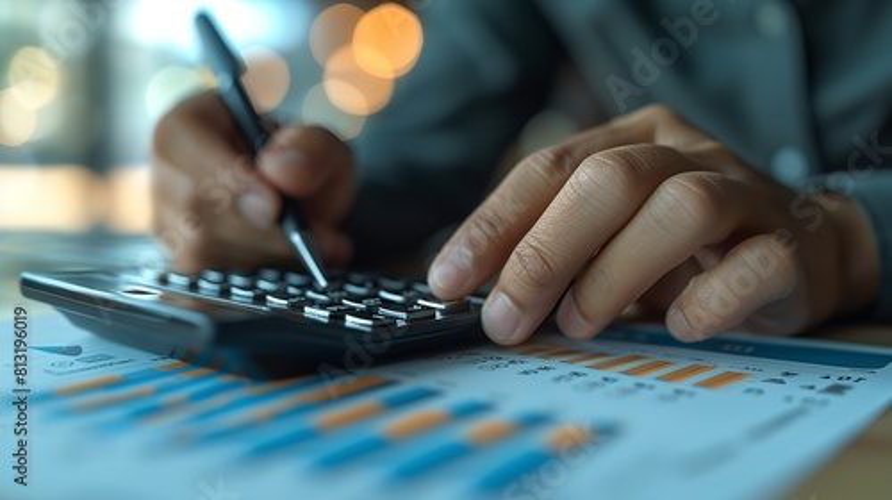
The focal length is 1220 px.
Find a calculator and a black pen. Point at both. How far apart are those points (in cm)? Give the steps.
Calculator: at (259, 311), depth ≈ 31.0 cm
Black pen: at (256, 134), depth ≈ 45.8 cm
Difference in the image plane ≈ 6.3 cm
Depth difference = 45.8 - 31.0 = 14.8 cm
Distance = √(difference in the image plane² + depth difference²) = √(6.3² + 14.8²) = 16.1 cm
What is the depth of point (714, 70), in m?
0.59
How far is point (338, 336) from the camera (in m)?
0.30
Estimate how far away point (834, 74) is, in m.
0.55
